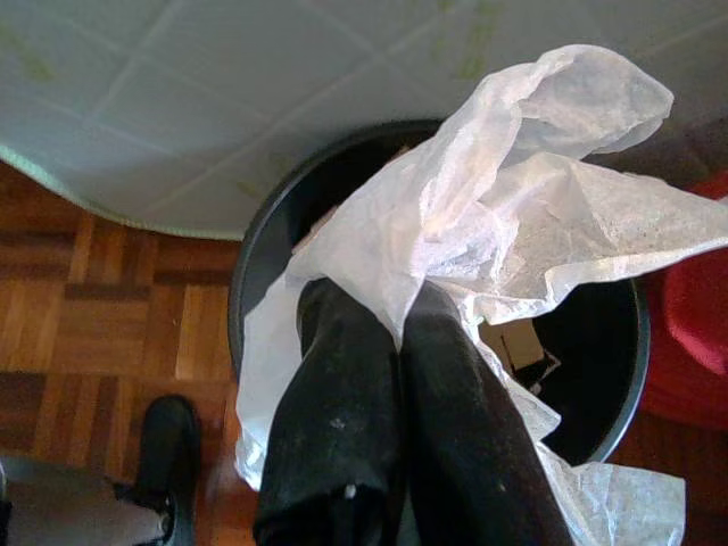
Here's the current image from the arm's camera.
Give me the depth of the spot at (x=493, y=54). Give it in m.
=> 0.277 m
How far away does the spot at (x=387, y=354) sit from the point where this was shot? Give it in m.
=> 0.062 m
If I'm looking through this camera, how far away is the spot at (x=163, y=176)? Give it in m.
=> 0.457 m
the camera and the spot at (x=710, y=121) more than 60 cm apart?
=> no
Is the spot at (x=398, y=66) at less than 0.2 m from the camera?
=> no
